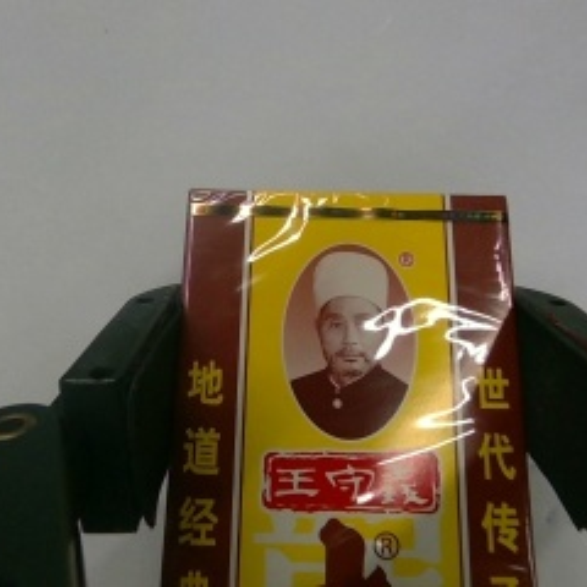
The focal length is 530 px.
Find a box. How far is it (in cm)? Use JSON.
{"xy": [350, 480], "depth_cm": 7.6}
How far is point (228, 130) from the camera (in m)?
0.158
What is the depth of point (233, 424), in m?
0.078
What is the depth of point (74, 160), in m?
0.160
